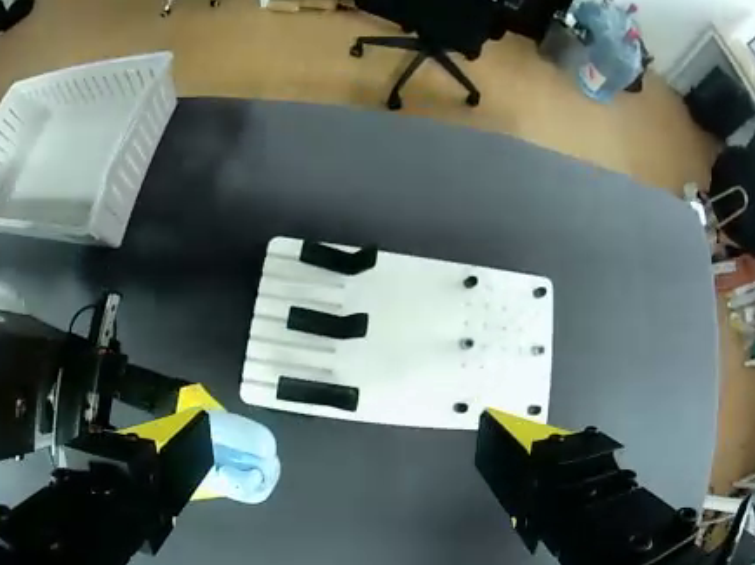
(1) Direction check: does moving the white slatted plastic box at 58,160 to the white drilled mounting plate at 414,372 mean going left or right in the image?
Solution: right
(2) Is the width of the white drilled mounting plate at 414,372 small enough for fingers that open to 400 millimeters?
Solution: Yes.
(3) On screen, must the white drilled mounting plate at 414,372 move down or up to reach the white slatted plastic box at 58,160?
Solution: up
